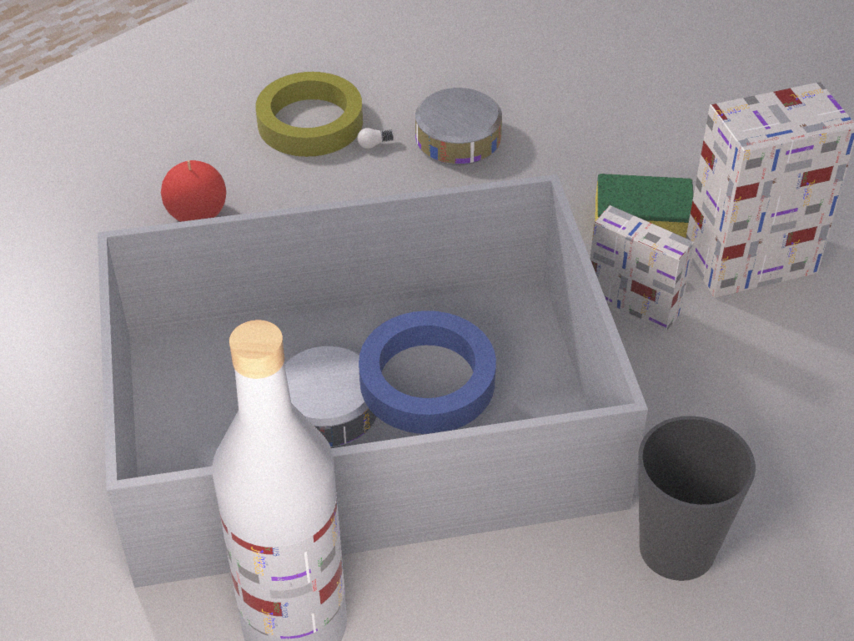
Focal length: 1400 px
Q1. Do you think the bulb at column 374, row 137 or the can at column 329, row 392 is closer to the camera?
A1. the can

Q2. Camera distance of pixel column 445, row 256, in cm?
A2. 120 cm

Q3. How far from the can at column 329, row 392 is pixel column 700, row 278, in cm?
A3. 36 cm

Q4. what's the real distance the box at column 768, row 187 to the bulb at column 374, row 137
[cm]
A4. 40 cm

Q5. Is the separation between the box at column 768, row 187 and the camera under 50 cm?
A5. no

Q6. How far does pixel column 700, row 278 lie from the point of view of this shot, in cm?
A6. 125 cm

